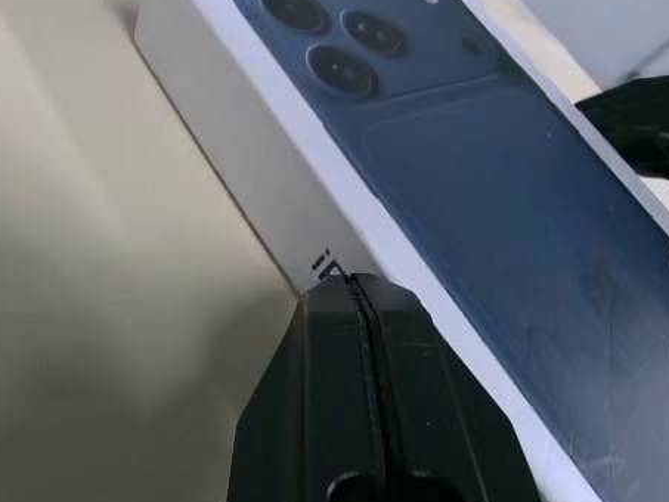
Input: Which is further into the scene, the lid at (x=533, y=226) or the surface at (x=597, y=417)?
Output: the lid at (x=533, y=226)
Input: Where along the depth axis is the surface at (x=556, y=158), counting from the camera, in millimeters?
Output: 148 millimeters
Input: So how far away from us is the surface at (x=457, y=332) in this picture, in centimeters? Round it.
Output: 10 centimeters
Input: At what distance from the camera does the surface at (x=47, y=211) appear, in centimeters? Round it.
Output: 10 centimeters
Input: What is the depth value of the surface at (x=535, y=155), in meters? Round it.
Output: 0.14 meters
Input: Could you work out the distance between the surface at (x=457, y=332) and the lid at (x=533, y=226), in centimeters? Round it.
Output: 4 centimeters
